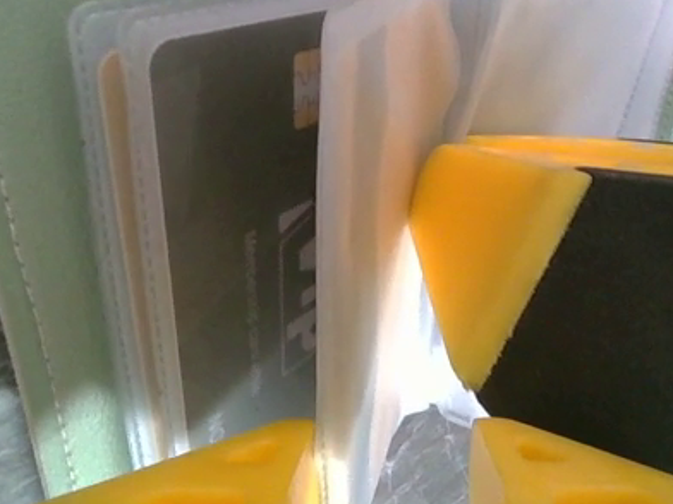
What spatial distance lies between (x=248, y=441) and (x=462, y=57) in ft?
0.241

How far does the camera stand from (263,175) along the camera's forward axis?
102 millimetres

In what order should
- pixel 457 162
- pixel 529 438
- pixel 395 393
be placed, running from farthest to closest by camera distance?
pixel 395 393 → pixel 457 162 → pixel 529 438

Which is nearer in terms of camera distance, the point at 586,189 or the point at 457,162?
the point at 586,189

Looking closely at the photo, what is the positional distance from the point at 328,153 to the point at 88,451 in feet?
0.208

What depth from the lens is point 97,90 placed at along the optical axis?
0.083m

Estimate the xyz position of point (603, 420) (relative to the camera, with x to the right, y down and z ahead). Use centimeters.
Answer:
(3.4, 2.2, 8.6)

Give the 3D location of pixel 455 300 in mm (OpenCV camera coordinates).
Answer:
(18, 7, 99)

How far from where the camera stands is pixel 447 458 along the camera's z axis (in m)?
0.186

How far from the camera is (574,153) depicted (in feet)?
0.347

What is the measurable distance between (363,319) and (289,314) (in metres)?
0.018

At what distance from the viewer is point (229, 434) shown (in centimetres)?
12.0

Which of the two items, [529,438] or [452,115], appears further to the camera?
[452,115]

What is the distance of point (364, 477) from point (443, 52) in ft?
0.243

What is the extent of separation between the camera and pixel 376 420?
122mm

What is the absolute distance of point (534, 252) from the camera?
88 mm

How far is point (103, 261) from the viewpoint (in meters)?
0.097

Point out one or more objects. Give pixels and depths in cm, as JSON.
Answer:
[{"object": "dark card", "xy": [249, 251], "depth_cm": 10.6}]
